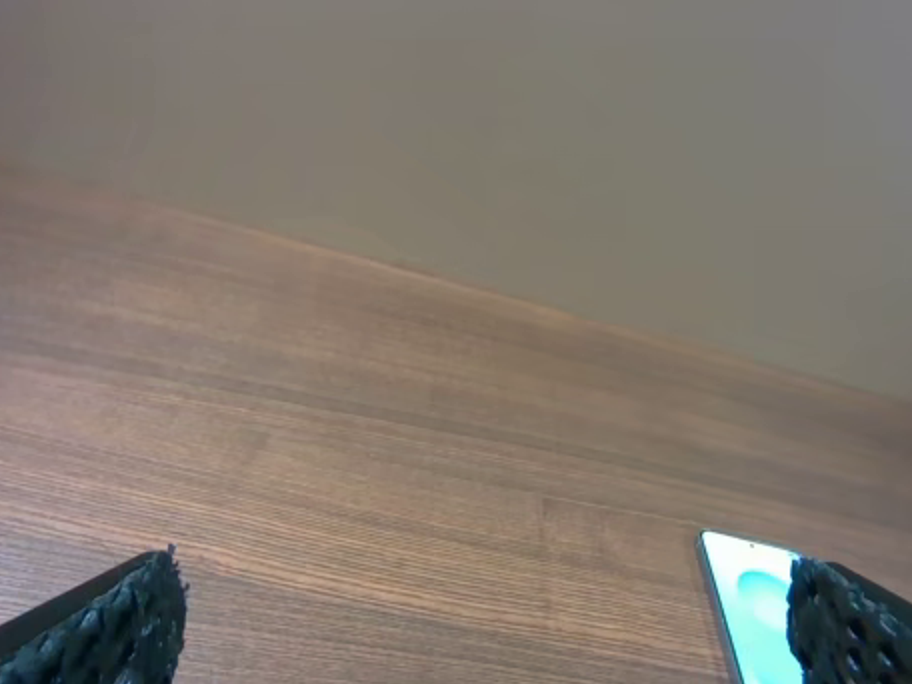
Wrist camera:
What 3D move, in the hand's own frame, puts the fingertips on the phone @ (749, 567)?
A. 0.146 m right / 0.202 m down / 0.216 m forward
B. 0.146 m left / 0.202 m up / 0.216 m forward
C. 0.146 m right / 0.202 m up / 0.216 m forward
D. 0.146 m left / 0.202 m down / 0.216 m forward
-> A
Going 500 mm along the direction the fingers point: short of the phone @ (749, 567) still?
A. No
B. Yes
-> A
